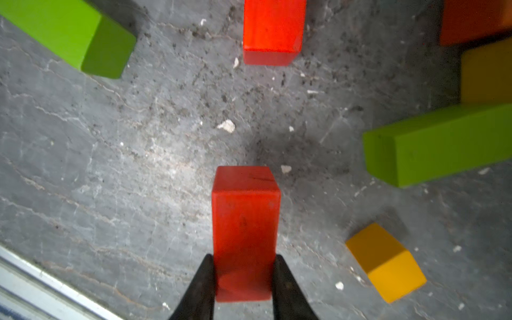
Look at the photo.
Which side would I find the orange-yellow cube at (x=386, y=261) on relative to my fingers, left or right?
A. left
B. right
B
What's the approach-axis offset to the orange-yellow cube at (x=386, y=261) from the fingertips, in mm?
14mm.
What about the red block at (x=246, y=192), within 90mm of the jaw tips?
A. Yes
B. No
A
